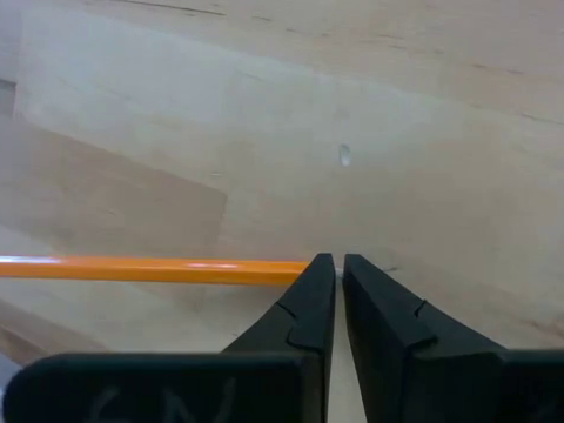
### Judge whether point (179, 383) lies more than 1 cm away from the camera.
Yes

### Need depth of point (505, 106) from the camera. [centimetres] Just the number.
9.3

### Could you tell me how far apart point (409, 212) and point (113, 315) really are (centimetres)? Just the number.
11.3

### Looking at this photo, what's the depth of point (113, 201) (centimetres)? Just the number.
14.0

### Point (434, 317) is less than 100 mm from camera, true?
Yes

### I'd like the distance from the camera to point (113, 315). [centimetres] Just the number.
14.6

